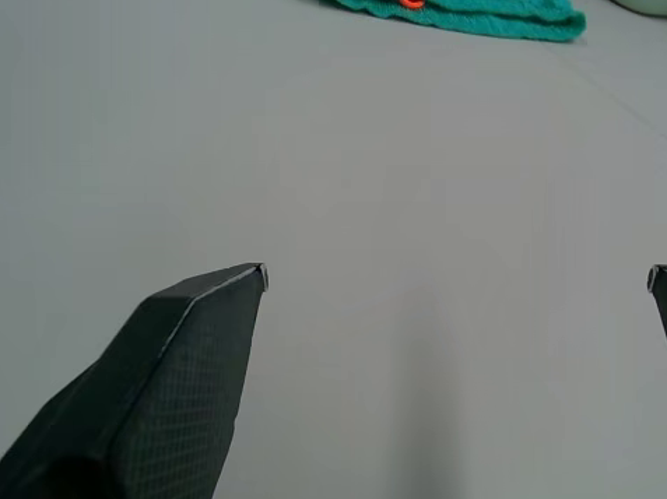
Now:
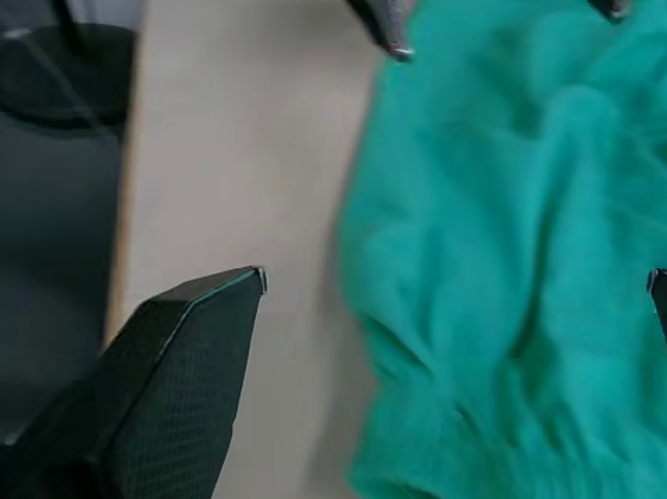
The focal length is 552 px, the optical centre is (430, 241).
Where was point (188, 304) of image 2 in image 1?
on the gripper
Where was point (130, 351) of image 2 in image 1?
on the gripper
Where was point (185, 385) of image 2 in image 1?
on the gripper
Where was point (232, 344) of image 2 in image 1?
on the gripper
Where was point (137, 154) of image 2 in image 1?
out of view
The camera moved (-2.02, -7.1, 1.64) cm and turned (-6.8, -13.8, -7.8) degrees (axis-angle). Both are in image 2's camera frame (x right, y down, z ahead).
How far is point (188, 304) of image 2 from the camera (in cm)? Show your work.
Match in image 1: it moves with the camera, so can't triangulate
Depth: about 7.3 cm
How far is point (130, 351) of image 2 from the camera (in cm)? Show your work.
Match in image 1: it moves with the camera, so can't triangulate
Depth: about 6.5 cm
